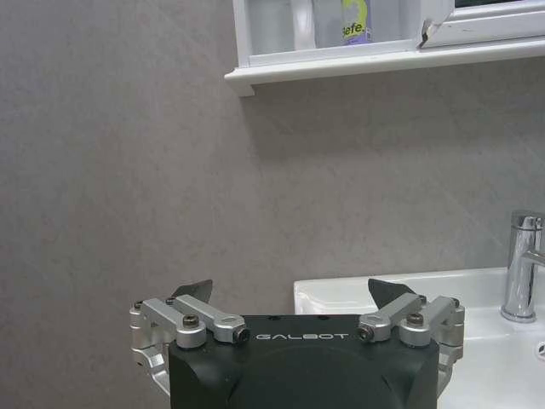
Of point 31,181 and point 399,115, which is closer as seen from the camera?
point 399,115

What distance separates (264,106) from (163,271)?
1.289 ft

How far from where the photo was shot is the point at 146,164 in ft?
2.187

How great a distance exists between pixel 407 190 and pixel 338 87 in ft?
0.770

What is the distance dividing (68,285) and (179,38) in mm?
561

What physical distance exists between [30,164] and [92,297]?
307 millimetres

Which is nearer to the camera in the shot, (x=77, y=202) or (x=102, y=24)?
(x=102, y=24)

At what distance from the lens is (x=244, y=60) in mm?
529

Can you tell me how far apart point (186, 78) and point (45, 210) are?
0.404 metres

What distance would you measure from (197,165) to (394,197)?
38.7 centimetres

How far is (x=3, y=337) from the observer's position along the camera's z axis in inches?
29.52

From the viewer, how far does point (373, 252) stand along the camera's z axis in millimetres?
662

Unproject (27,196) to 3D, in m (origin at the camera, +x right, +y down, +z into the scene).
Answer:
(-0.516, -0.027, 0.695)

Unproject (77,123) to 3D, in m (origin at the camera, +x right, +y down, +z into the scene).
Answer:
(-0.393, -0.172, 0.664)

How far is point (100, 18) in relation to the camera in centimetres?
63.1

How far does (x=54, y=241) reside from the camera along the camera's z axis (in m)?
0.706

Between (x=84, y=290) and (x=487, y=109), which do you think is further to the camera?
(x=84, y=290)

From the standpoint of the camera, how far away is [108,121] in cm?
65.9

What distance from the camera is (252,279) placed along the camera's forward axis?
68.7 centimetres

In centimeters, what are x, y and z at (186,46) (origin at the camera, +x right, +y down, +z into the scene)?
(-16.4, -30.7, 62.8)

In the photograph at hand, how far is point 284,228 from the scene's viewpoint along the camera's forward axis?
26.22 inches
